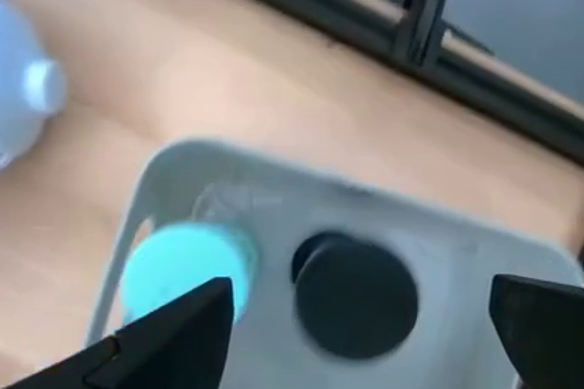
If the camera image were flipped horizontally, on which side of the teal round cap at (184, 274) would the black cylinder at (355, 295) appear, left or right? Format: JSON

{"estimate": "left"}

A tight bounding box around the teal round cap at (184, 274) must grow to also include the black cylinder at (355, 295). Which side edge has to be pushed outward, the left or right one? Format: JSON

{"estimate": "right"}

